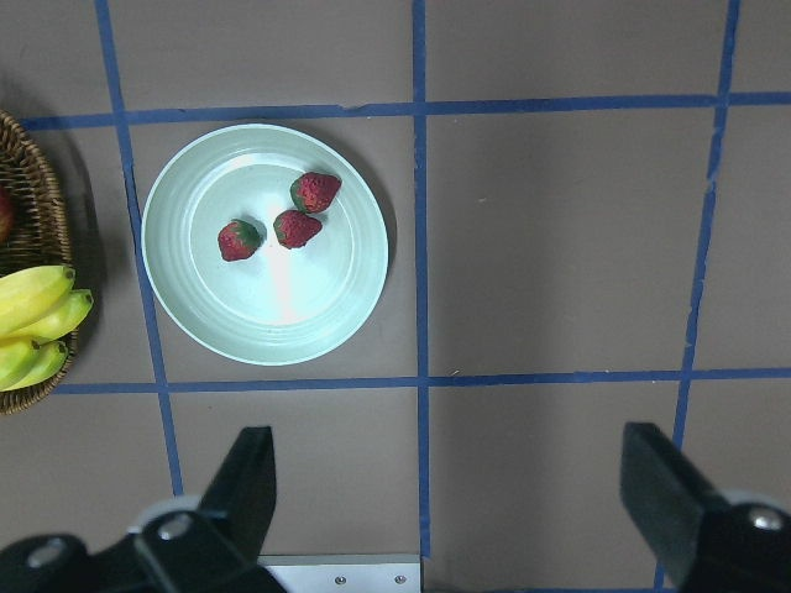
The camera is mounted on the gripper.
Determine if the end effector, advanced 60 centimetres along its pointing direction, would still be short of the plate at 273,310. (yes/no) no
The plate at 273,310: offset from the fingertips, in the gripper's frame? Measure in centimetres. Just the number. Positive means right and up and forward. (-13.3, -4.6, 33.7)
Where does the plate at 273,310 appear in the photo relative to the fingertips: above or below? above
